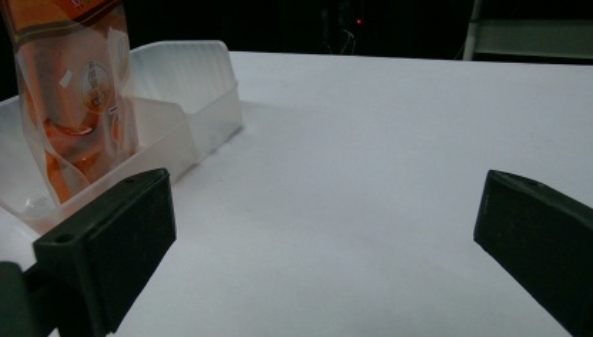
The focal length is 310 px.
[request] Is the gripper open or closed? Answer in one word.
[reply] Open
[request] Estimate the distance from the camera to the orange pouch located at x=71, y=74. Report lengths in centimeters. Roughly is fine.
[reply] 20cm
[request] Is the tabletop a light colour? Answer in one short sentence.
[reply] Yes, the tabletop is white.
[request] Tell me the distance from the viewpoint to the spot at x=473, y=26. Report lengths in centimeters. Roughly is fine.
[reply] 138cm
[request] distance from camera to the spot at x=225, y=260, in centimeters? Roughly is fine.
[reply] 21cm
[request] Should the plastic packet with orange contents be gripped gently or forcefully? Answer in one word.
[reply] Gently
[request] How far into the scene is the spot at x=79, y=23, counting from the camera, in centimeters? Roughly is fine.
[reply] 19cm
